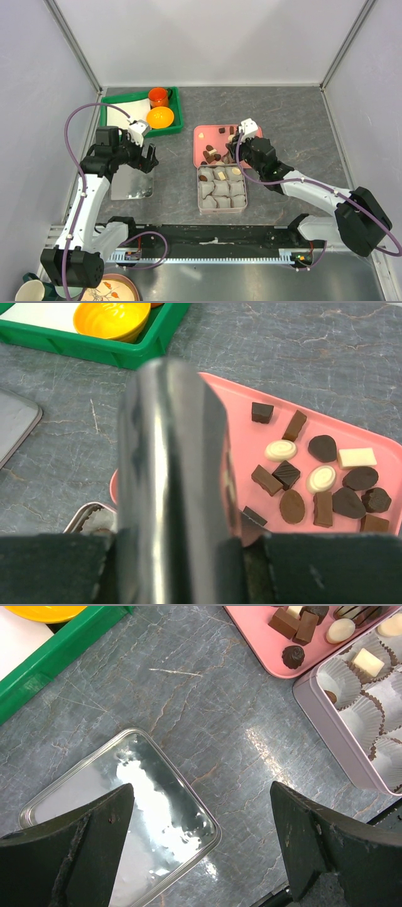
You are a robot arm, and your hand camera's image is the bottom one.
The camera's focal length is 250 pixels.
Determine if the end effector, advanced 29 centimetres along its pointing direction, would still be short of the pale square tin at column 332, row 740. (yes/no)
No.

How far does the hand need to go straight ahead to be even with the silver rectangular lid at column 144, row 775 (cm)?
9.8 centimetres.

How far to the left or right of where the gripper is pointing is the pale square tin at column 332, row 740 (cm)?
Right: 16.6 centimetres.

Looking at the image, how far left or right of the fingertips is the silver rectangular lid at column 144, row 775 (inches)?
Left: 2.9 inches.

